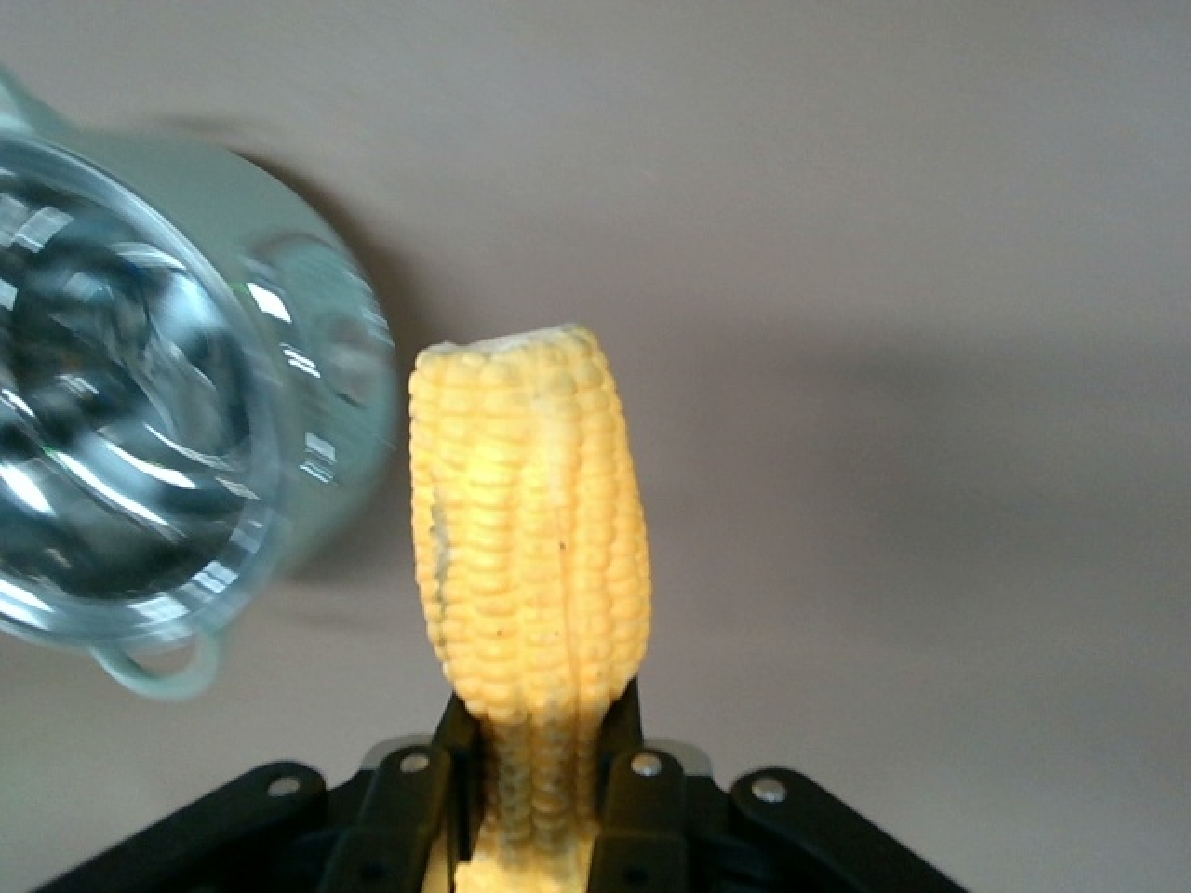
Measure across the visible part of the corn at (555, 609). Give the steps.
Actual size: about 4.0 cm
Edge pixels: (428, 625), (648, 599)
Size in pixels = sqrt((648 - 428)^2 + (625 - 599)^2) = 222 px
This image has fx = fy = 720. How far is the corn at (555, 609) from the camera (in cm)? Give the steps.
Depth = focal length * actual size / size in pixels = 720 * 4.0 / 222 = 13.0 cm
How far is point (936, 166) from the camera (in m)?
0.361
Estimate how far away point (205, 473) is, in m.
0.365
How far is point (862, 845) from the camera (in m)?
0.097
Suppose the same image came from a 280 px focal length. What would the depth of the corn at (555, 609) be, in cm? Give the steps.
Depth = focal length * actual size / size in pixels = 280 * 4.0 / 222 = 5.0 cm
